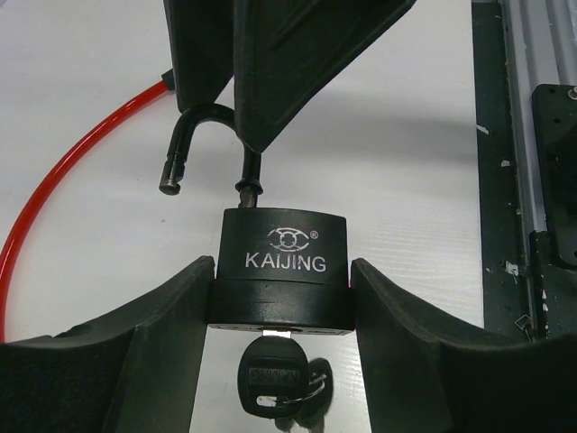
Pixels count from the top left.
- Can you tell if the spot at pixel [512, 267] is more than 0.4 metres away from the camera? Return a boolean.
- false
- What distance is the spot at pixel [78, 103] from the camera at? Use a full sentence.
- The spot at pixel [78, 103] appears at a camera distance of 42.9 centimetres.
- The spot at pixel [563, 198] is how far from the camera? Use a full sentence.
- The spot at pixel [563, 198] is at a depth of 30.2 centimetres.
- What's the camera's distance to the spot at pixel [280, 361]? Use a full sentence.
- From the viewpoint of this photo, the spot at pixel [280, 361] is 12.5 centimetres away.
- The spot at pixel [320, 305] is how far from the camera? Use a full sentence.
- The distance from the camera to the spot at pixel [320, 305] is 12.6 centimetres.
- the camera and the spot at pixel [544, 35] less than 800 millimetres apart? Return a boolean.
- true
